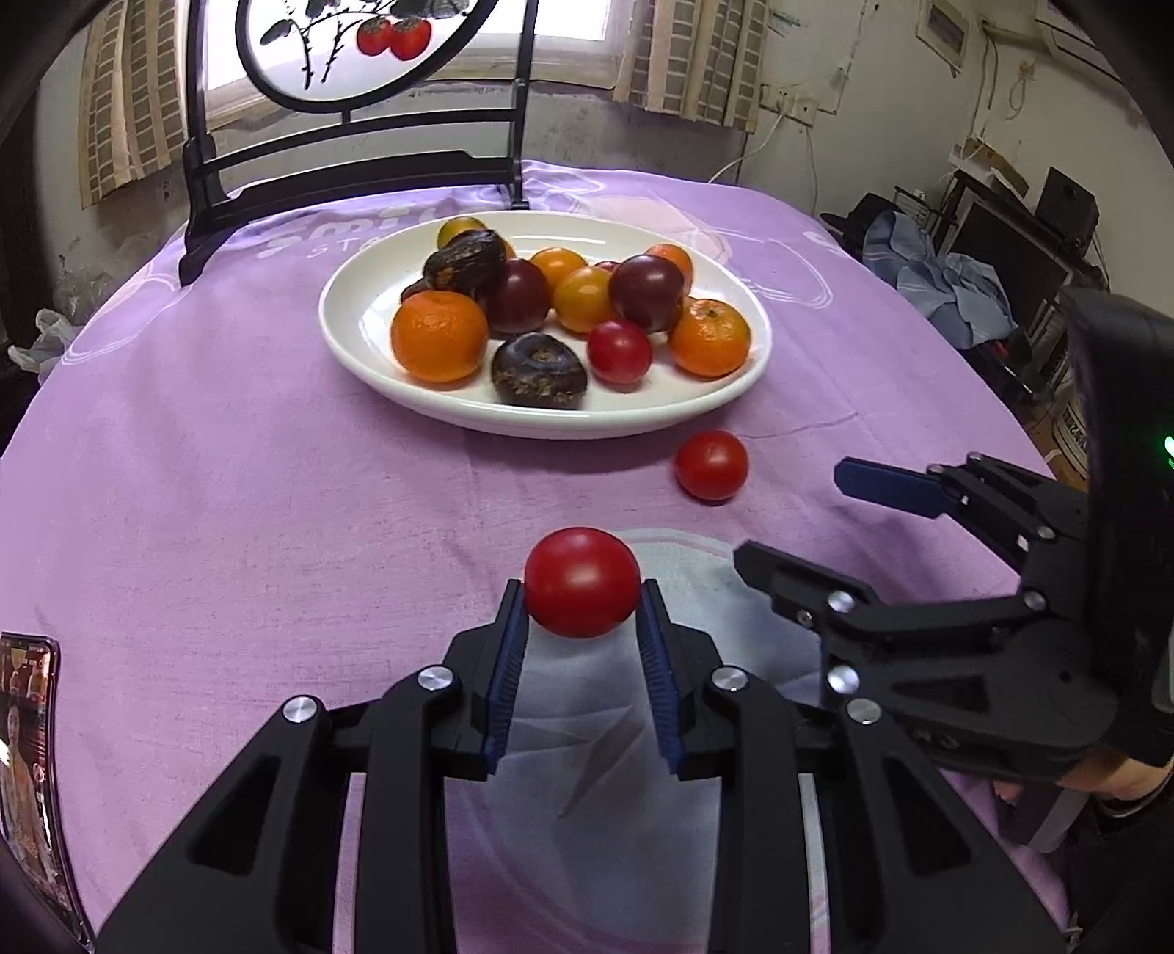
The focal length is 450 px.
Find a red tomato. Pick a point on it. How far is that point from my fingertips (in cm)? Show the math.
Where the fingertips would meet: at (578, 600), depth ≈ 13.1 cm
Red tomato: at (580, 591), depth ≈ 10.6 cm
Forward = object depth − fingertip depth = 10.6 − 13.1 = -2.5 cm
Right of the fingertips ≈ 0.0 cm
Down from the fingertips ≈ -0.9 cm
Distance = √(forward² + right² + down²) = √((-2.5)² + 0.0² + (-0.9)²) = 2.7 cm
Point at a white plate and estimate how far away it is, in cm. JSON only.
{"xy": [360, 299], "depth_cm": 22.6}
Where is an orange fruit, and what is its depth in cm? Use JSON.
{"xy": [438, 329], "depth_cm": 17.7}
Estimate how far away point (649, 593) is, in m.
0.112
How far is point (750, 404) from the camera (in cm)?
23.5
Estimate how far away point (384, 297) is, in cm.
24.2
